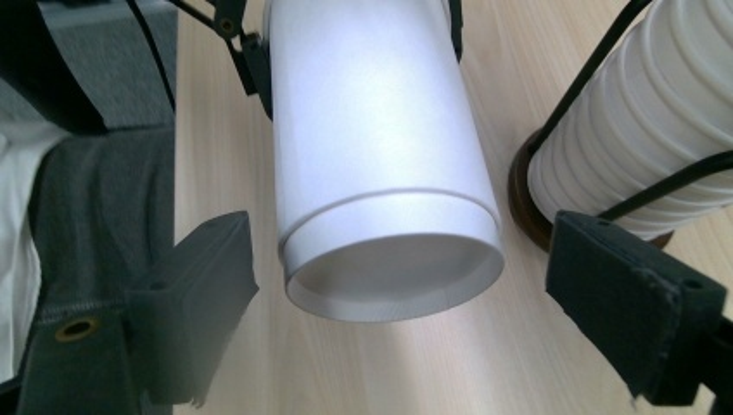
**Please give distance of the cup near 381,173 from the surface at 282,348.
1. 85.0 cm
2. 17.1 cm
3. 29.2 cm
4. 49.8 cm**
2. 17.1 cm

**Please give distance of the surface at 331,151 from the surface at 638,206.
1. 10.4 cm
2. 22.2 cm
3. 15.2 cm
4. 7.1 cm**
3. 15.2 cm

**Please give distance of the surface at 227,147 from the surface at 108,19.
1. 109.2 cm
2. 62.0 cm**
1. 109.2 cm

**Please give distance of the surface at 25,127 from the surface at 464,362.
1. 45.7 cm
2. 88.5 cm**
1. 45.7 cm

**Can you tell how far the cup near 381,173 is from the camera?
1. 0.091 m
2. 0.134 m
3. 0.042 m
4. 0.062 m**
1. 0.091 m

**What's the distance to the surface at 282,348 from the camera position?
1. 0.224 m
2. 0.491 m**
1. 0.224 m

